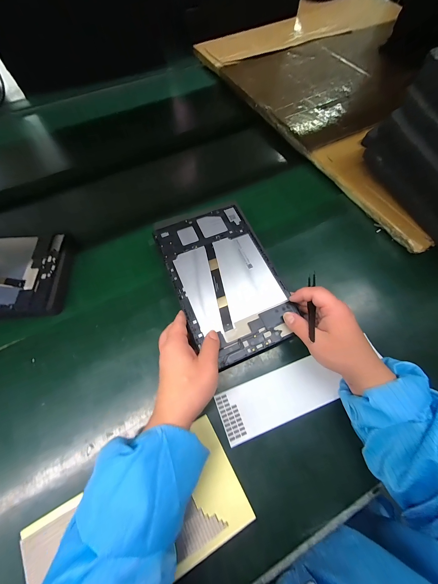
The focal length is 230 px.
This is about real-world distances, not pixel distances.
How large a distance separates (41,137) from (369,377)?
106.7 centimetres

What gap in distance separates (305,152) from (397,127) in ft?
0.572

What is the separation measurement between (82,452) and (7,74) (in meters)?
0.910

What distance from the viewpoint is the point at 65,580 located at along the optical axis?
0.162 metres

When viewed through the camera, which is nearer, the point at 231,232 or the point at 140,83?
the point at 231,232

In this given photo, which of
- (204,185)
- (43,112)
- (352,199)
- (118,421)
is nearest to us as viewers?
(118,421)

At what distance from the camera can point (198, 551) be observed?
25.1cm

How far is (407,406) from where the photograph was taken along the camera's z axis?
0.776 feet

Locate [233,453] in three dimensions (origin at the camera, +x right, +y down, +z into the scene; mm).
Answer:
(18, 202, 289)

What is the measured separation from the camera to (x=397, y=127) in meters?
0.364

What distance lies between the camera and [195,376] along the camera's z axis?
24.3 cm

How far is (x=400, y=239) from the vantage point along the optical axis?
1.338 ft

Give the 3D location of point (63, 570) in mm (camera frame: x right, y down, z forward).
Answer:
(-112, 200, 166)

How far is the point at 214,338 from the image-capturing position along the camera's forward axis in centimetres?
29.3

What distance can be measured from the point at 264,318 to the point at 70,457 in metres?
0.301

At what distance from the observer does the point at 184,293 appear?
1.099 feet

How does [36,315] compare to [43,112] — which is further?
[43,112]

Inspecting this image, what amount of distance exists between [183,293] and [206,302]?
0.036m

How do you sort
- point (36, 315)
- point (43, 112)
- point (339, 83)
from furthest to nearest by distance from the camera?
point (43, 112)
point (339, 83)
point (36, 315)

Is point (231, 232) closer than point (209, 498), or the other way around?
point (209, 498)

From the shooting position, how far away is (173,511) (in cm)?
19.8

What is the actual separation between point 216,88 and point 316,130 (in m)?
0.442

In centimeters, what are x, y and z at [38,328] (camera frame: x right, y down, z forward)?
(-27.1, 5.5, 34.7)
